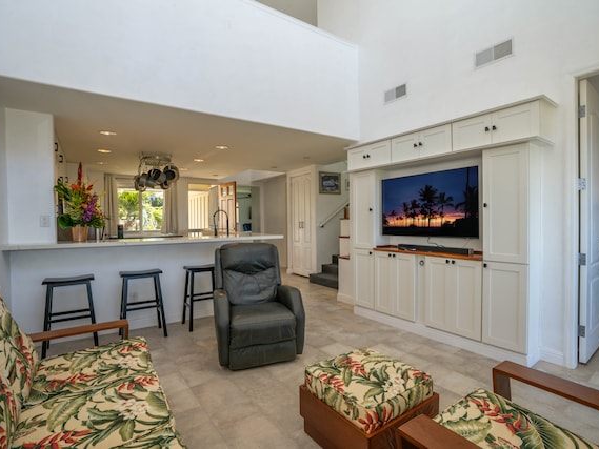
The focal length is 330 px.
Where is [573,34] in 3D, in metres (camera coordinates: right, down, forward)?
(2.27, -1.58, 2.63)

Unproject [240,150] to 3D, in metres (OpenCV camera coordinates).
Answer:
(-0.93, -1.17, 5.23)

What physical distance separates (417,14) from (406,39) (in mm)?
274

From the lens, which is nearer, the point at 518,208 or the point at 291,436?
the point at 291,436

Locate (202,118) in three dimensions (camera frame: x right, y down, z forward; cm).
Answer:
(-104, -114, 354)

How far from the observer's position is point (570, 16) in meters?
2.63

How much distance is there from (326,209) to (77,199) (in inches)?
179

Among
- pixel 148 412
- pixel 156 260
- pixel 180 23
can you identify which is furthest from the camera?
pixel 156 260

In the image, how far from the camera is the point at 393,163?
387 cm

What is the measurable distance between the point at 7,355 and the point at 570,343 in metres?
3.85

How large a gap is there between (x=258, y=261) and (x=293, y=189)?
4.28m

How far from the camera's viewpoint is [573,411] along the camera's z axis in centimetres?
211

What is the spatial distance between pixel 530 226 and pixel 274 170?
5677mm

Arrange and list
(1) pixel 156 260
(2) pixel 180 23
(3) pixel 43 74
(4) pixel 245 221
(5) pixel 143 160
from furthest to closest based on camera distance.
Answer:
(4) pixel 245 221 > (5) pixel 143 160 > (1) pixel 156 260 > (2) pixel 180 23 > (3) pixel 43 74

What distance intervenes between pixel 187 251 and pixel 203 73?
2259 mm

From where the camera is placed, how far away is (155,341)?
11.8 ft

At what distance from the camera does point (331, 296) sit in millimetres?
5469

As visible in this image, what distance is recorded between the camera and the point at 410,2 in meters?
3.89

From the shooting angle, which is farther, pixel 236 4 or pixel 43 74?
pixel 236 4

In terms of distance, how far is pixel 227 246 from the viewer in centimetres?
338

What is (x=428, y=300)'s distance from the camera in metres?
3.50

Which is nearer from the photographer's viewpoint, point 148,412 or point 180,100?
point 148,412

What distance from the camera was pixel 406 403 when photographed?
1657 millimetres
